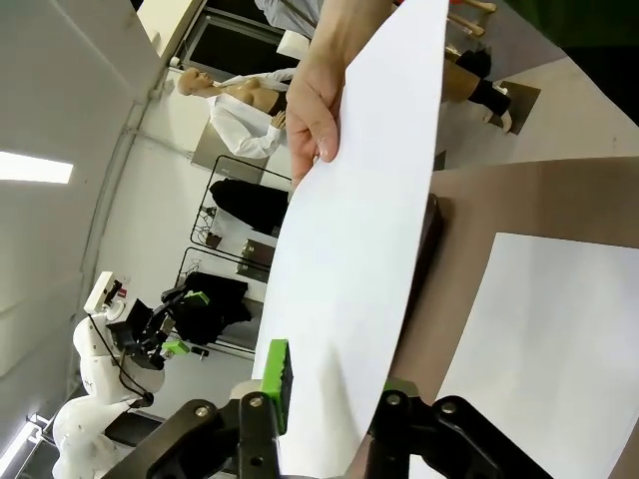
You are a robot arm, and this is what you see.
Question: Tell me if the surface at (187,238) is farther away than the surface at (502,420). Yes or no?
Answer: Yes.

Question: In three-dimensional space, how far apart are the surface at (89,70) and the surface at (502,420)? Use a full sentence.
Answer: The direct distance between the surface at (89,70) and the surface at (502,420) works out to 11ft.

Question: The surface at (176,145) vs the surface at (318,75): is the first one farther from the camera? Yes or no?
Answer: Yes.

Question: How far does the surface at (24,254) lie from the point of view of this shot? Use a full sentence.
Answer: The camera is separated from the surface at (24,254) by 7ft.

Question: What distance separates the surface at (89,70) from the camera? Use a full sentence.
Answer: The range from the camera to the surface at (89,70) is 7ft.

